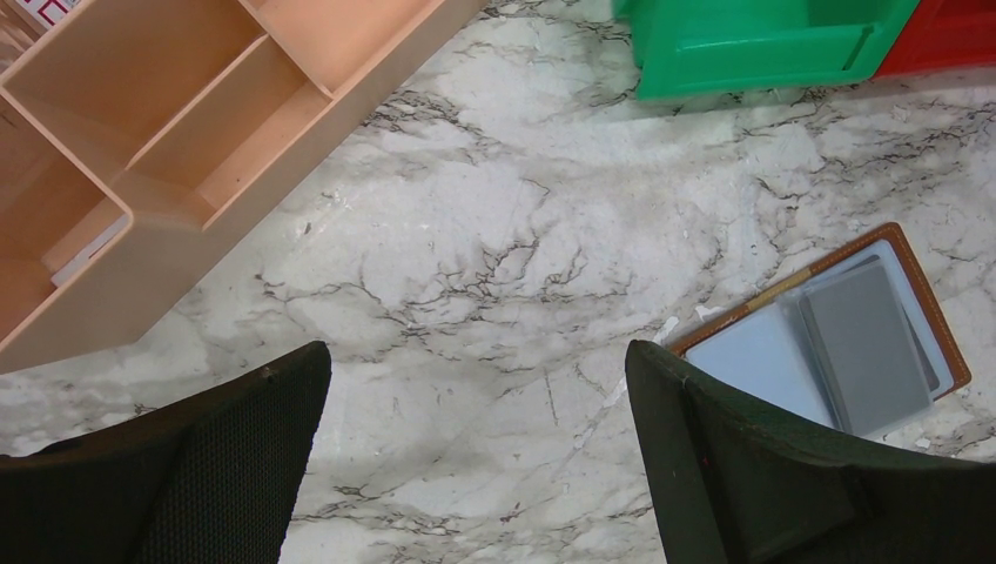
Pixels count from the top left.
How far must you still advance to be level with the green plastic bin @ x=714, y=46?
Options: 5 centimetres | 15 centimetres | 9 centimetres
=> 15 centimetres
The green plastic bin is on the left or the right of the end effector?
Options: left | right
=> right
